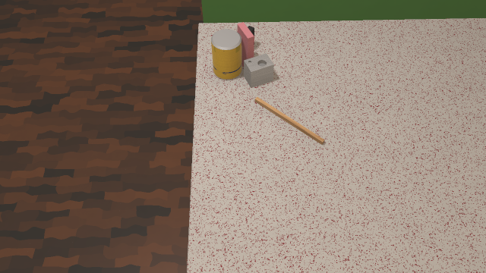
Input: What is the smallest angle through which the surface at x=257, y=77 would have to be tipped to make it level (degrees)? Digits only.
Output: 90
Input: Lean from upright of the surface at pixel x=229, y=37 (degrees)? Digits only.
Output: 90
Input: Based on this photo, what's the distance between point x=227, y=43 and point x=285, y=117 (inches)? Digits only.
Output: 8.8
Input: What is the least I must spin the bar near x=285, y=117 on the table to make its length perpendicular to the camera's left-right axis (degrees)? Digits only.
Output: 49
